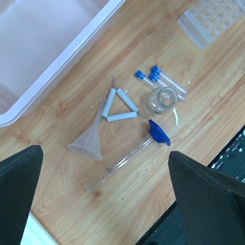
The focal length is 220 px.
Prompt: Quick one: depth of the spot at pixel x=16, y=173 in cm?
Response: Approx. 10.3 cm.

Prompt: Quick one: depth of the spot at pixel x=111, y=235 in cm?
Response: Approx. 40.0 cm.

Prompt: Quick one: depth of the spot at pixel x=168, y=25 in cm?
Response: Approx. 44.1 cm.

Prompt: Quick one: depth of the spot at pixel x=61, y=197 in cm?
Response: Approx. 39.0 cm.

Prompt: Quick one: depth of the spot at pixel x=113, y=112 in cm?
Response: Approx. 41.4 cm.

